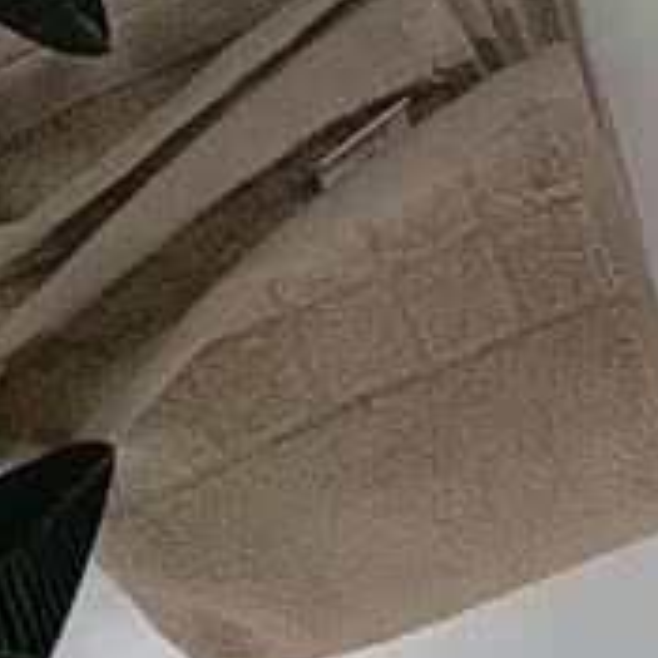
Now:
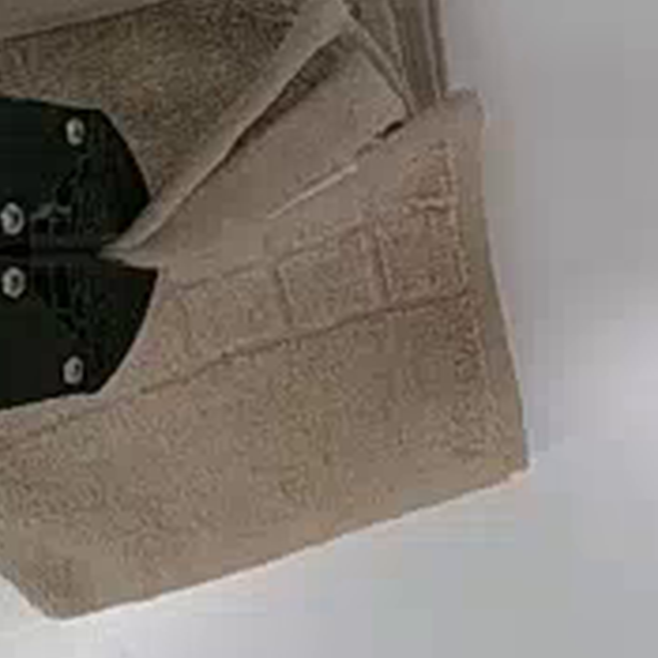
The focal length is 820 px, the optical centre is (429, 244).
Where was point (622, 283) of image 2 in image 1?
out of view
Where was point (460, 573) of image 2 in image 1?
[656, 618]
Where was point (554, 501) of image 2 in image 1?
out of view
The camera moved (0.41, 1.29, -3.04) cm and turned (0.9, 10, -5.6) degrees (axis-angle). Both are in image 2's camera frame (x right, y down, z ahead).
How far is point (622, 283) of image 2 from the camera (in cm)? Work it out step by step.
Match in image 1: out of view, so can't triangulate
Estimated depth ≈ 32.3 cm
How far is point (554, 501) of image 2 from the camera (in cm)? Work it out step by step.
Match in image 1: out of view, so can't triangulate
Estimated depth ≈ 34.8 cm
